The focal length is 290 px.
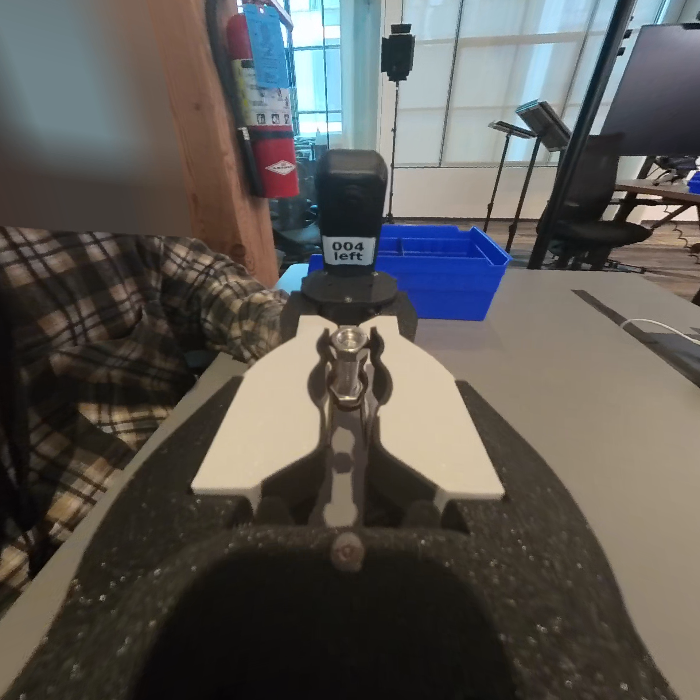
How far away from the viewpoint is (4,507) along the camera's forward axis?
0.197m

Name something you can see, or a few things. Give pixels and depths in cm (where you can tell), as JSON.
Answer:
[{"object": "nut", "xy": [346, 394], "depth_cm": 15.4}, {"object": "white cable", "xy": [659, 323]}, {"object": "blue bin", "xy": [447, 280], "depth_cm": 42.4}]

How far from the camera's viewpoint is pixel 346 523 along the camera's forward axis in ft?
0.710

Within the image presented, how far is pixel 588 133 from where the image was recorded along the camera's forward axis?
955 mm

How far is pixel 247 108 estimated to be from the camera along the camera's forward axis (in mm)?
590

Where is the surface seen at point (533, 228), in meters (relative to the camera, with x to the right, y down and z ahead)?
(2.586, -1.711, 4.146)

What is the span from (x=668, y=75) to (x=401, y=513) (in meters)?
4.670

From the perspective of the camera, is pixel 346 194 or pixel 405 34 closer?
pixel 346 194

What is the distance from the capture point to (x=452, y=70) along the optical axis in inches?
147.94

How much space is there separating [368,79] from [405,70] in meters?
1.259

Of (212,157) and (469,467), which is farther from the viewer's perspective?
(212,157)

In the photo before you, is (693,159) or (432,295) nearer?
(432,295)

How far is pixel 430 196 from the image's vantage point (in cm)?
451.2

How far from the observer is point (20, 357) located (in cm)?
21.3

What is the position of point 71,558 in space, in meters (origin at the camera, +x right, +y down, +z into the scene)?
(-0.189, 0.141, 0.199)

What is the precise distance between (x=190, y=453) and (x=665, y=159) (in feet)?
16.004

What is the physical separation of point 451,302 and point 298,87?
4.999m

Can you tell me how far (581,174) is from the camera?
210.2cm
